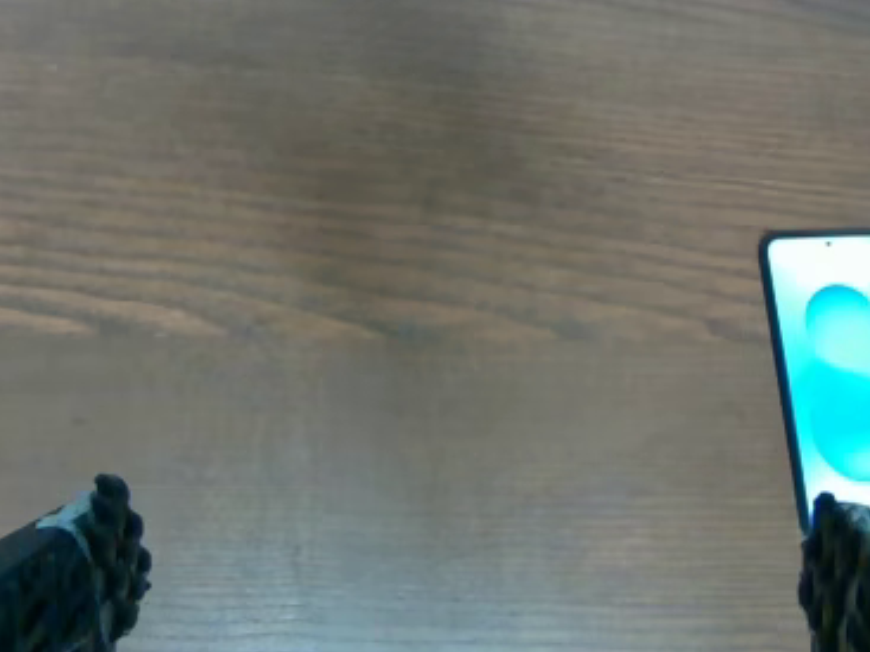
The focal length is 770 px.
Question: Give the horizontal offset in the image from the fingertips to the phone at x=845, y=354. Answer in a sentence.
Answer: Measured left/right from the fingertips, the phone at x=845, y=354 sits 18.9 centimetres to the right.

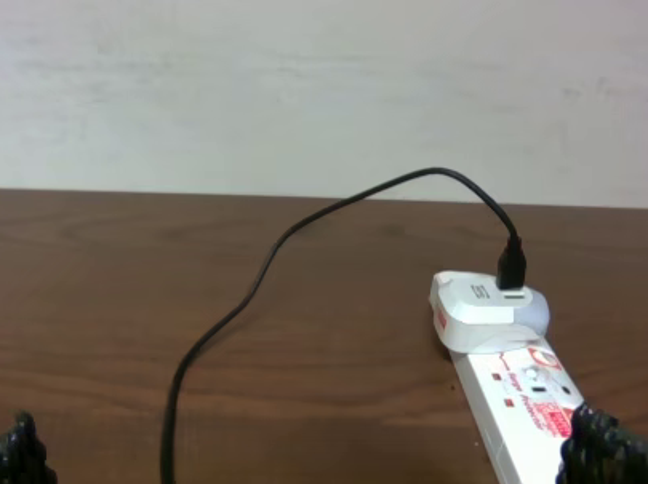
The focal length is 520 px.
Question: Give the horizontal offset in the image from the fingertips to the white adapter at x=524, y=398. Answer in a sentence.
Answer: Measured left/right from the fingertips, the white adapter at x=524, y=398 sits 13.2 centimetres to the right.

